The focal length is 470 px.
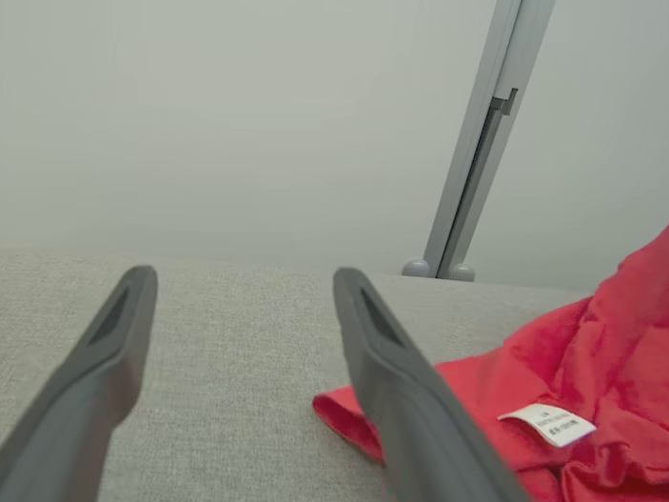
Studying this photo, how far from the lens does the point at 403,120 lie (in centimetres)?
64.7

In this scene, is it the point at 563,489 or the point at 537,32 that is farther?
the point at 537,32

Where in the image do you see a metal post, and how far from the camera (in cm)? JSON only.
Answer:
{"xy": [487, 101], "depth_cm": 65.4}

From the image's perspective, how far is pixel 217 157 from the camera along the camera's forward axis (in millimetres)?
637

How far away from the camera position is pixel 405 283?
42.0 cm

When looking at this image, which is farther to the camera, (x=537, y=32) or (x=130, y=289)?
(x=537, y=32)

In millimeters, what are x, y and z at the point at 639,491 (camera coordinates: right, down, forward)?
(134, 106, 223)

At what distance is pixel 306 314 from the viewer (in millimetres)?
340

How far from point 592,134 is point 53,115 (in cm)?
73.8

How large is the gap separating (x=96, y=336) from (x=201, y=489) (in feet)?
0.502

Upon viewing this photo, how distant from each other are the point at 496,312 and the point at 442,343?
0.081 m

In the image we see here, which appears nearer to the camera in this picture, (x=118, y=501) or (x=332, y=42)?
(x=118, y=501)

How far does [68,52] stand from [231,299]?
1.458 feet

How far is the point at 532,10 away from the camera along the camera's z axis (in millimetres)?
606

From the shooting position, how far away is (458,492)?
62 mm

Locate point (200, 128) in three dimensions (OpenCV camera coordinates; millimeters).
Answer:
(-183, -168, 615)

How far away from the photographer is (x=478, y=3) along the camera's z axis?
593 mm

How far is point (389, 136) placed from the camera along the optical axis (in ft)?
2.148
